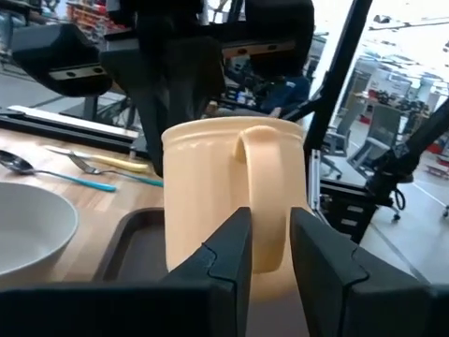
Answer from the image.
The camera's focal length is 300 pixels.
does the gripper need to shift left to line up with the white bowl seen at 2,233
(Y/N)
Y.

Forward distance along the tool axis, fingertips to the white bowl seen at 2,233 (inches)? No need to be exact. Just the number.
8

